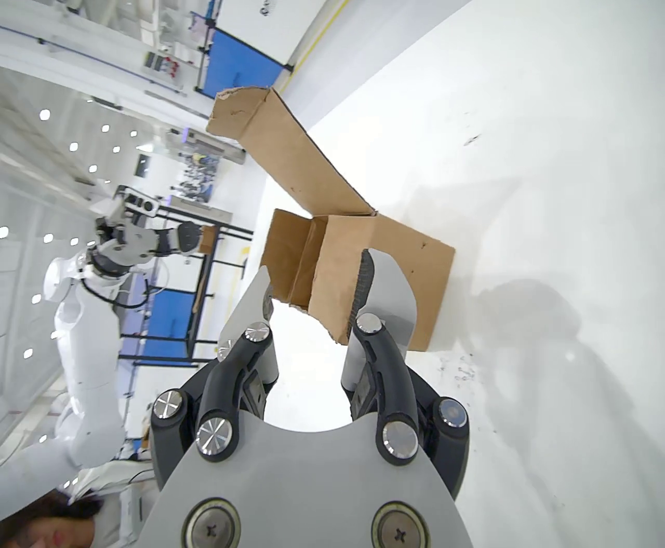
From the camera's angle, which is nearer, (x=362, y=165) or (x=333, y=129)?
(x=362, y=165)

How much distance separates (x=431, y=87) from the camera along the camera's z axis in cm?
22.5

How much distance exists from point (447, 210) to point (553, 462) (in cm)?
16.3

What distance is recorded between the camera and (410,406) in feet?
0.201

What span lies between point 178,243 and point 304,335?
24.8 centimetres

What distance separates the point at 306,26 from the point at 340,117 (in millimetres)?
3257

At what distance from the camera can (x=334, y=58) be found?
206.0 cm

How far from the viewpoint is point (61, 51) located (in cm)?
269.2

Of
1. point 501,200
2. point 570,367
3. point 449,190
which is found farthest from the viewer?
point 449,190

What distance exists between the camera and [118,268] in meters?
0.390

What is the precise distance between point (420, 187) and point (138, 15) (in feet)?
17.378

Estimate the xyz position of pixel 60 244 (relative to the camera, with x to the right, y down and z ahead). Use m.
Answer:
(-4.240, -0.426, 4.143)

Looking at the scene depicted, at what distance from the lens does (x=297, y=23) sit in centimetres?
253.9

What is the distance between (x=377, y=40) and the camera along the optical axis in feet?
4.999

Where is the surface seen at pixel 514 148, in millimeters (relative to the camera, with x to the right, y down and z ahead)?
(134, -80, 152)

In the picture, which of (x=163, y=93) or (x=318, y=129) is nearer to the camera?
(x=318, y=129)

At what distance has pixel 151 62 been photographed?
314.0cm

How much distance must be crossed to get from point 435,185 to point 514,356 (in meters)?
0.140

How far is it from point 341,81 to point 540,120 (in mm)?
2208

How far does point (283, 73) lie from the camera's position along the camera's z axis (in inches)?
124.88

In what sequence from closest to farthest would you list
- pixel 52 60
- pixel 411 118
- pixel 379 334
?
pixel 379 334 → pixel 411 118 → pixel 52 60

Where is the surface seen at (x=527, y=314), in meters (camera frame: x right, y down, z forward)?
(0.122, 0.025, 0.131)
